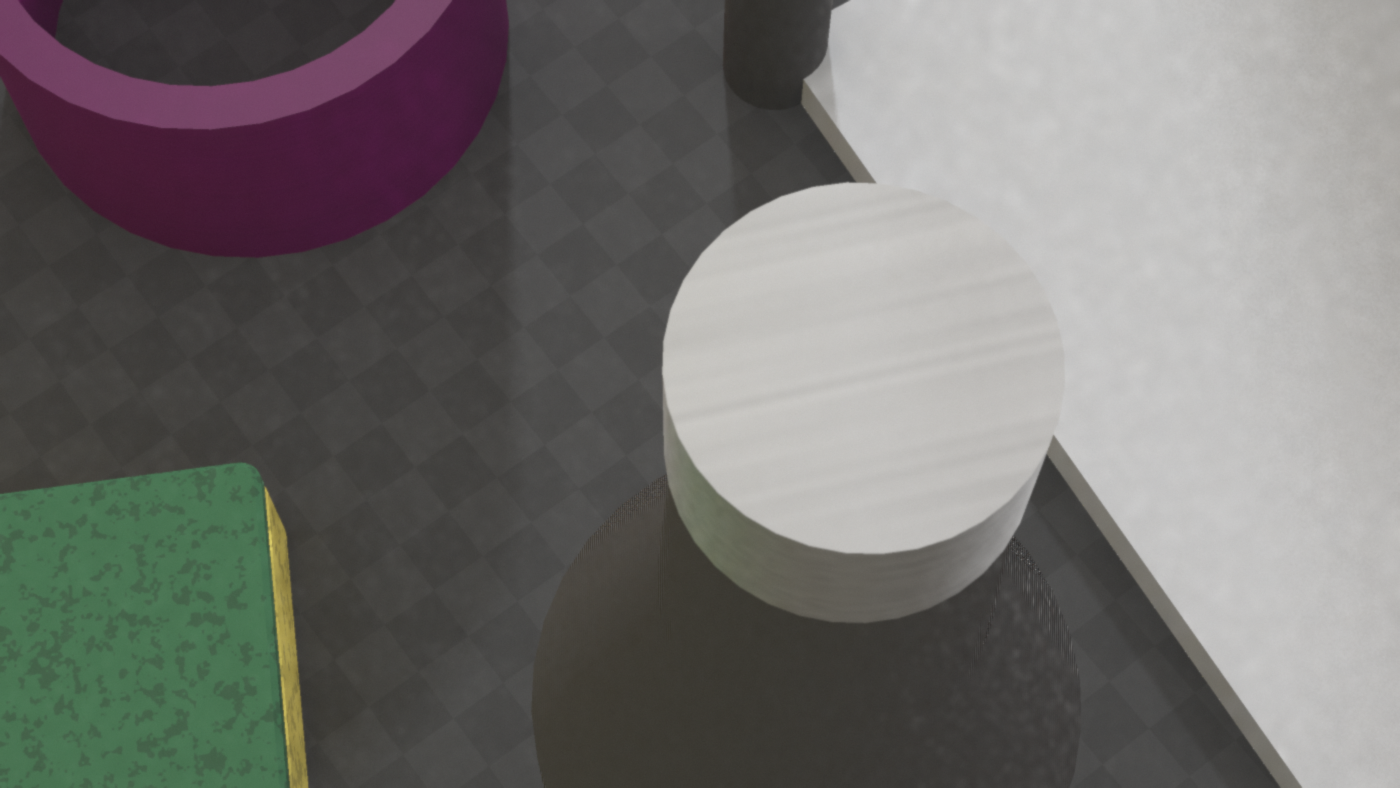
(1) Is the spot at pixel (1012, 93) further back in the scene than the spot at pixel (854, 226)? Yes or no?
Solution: yes
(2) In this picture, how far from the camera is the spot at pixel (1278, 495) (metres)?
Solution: 0.418 m
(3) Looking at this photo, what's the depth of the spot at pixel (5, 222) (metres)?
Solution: 0.445 m
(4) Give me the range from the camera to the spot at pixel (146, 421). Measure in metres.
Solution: 0.431 m
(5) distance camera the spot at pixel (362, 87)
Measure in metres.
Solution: 0.403 m
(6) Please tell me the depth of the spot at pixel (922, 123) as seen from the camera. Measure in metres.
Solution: 0.444 m
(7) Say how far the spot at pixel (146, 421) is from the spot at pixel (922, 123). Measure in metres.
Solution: 0.146 m
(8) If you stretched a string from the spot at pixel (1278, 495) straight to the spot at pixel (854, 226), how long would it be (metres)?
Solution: 0.245 m
